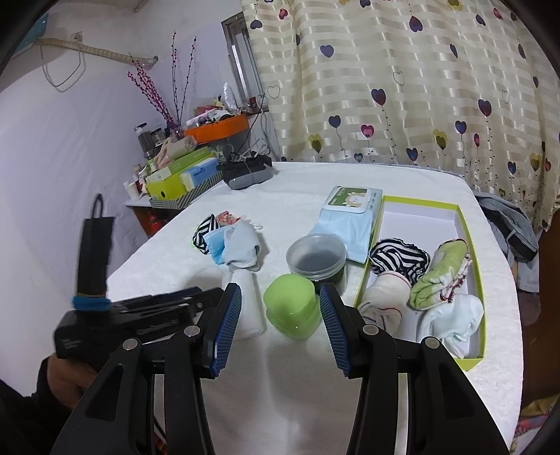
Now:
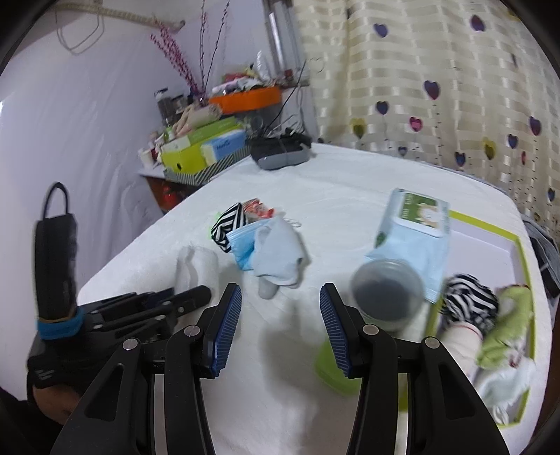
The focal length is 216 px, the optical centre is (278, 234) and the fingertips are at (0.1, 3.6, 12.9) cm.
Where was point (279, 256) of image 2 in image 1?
[241, 246]
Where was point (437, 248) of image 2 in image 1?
[361, 222]
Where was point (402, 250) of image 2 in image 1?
[332, 228]
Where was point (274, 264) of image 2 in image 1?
[238, 252]
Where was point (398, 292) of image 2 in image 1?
[328, 257]
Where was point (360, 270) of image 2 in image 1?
[294, 245]
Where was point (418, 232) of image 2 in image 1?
[343, 212]
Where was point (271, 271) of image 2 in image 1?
[236, 257]
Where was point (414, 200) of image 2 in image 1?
[346, 191]
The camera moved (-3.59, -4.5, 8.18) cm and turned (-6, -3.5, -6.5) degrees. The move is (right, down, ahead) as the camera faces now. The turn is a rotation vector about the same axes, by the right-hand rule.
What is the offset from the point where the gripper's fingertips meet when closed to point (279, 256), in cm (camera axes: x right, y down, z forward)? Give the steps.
In image 1: (241, 246)
Lens distortion: small
With the camera's turn undone = (241, 246) rotated by (6, 3.5, 6.5) degrees = (255, 220)
Disparity in y = 220 - 256 = -36 px
Pixels from centre = 220 - 234 = -14 px
Depth = (focal length * move down - pixels from centre * move ahead) / disparity = (216 * (-4.5) - (-14) * 8.18) / (-36) = (-972 - (-114.52)) / (-36) = -857.48 / (-36) = 23.8 cm
Right of the camera = (x - centre x) * depth / focal length = (279 - 278) * 23.8 / 216 = 0.1 cm
Down from the camera = (y - centre y) * depth / focal length = (256 - 234) * 23.8 / 216 = 2.4 cm
From the fingertips = (right, down, depth) - fingertips = (0.1, 2.4, 23.8) - (0.1, 3.6, 12.9) = (0.0, -1.2, 10.9) cm
Between the fingers? no
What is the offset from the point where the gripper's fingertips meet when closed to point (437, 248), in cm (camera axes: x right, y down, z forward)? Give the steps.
In image 1: (361, 222)
Lens distortion: too large to triangulate
Estimated depth: about 17.5 cm
Right of the camera: about 16.1 cm
Down from the camera: about 1.4 cm
From the fingertips = (right, down, depth) - fingertips = (16.1, 1.4, 17.5) - (0.1, 3.6, 12.9) = (16.0, -2.2, 4.6) cm
Between the fingers? no
